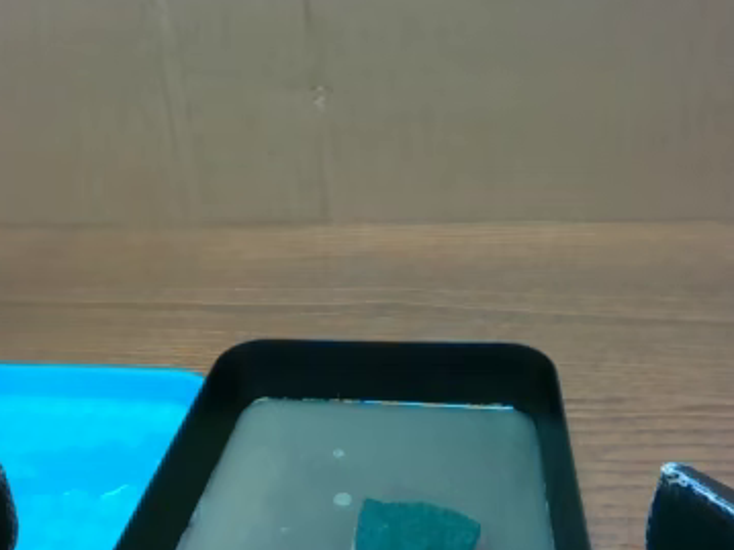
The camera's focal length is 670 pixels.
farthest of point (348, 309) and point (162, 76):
point (162, 76)
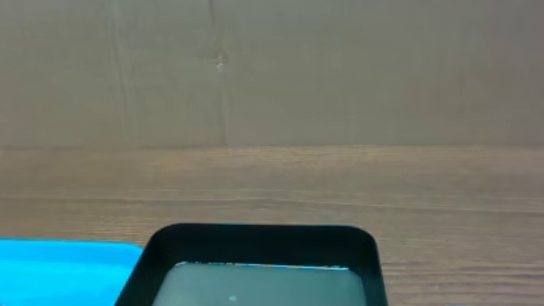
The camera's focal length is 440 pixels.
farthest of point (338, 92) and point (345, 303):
point (338, 92)
